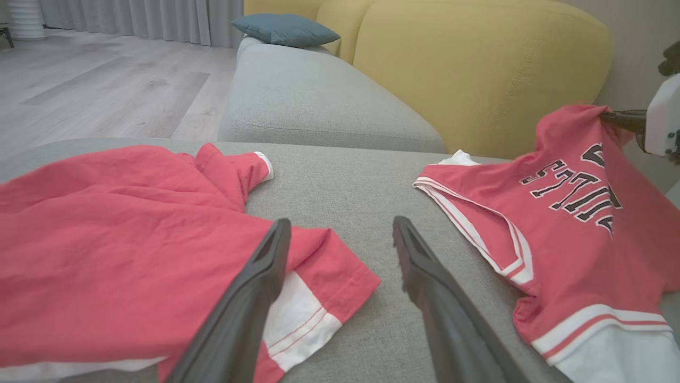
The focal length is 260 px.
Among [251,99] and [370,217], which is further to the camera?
[251,99]

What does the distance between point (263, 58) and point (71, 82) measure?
4.359ft

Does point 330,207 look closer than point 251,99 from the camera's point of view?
Yes

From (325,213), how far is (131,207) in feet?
0.493

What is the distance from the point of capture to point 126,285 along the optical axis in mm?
140

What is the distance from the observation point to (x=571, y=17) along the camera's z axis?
512 millimetres

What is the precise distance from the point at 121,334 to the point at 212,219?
80mm

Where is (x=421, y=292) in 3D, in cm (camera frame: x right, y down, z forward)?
(2.4, 2.7, 7.7)

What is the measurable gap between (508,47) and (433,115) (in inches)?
10.20

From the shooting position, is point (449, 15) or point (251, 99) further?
point (449, 15)

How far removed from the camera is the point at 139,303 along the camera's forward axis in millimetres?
133

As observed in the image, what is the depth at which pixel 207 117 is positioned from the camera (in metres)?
1.327

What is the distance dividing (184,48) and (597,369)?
11.394 feet

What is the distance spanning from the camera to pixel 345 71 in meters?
1.040

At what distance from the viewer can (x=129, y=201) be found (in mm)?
169

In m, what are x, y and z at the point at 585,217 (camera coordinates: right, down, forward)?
(0.243, 0.015, 0.249)

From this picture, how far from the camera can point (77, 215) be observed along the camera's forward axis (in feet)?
0.517

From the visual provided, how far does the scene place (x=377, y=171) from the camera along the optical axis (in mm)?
349

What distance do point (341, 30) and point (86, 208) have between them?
5.937 ft

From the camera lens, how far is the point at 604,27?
21.61 inches

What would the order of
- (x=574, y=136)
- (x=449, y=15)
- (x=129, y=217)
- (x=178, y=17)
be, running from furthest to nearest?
1. (x=178, y=17)
2. (x=449, y=15)
3. (x=574, y=136)
4. (x=129, y=217)

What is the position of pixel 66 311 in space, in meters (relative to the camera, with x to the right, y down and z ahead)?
(-0.139, 0.055, 0.123)

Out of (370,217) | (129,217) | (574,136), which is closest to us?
(129,217)
